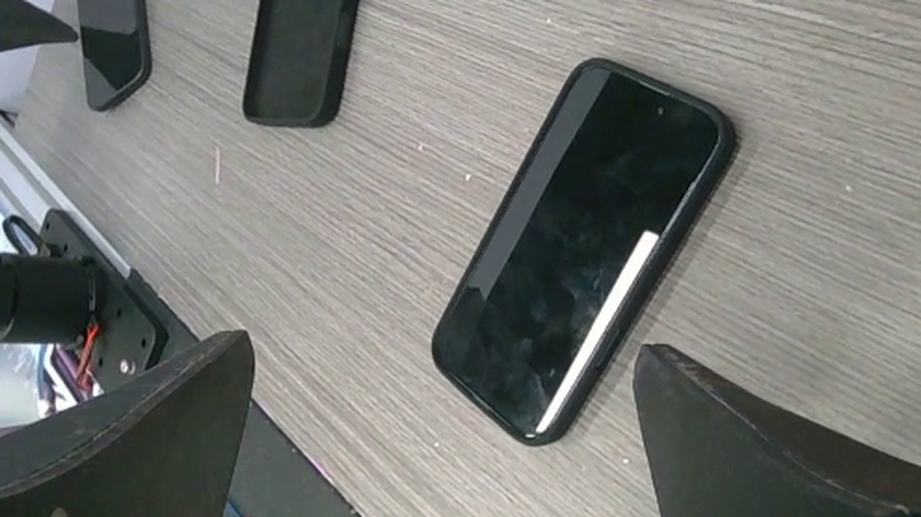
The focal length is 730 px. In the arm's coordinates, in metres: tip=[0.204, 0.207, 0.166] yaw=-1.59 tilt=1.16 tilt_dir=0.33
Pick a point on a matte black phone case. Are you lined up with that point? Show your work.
Matte black phone case: at (670, 240)
Spot straight below the gripper: (695, 373)
Offset right in the picture ≈ -0.003 m
Offset up in the picture ≈ 0.048 m
Picture right, in the arm's axes = (cos(yaw), sin(yaw)) = (cos(-1.59), sin(-1.59)) = (-0.019, -1.000)
Picture up, in the arm's axes = (-sin(yaw), cos(yaw)) = (1.000, -0.019)
Move = offset right · picture right + offset up · picture up = -0.003 · (-0.019, -1.000) + 0.048 · (1.000, -0.019) = (0.048, 0.002) m
New position = tip + move = (0.204, 0.207) + (0.048, 0.002) = (0.252, 0.209) m
Length of the move = √(0.048² + 0.002²) = 0.048 m
Lined up (within 0.02 m)? 0.048 ≥ 0.02, so no
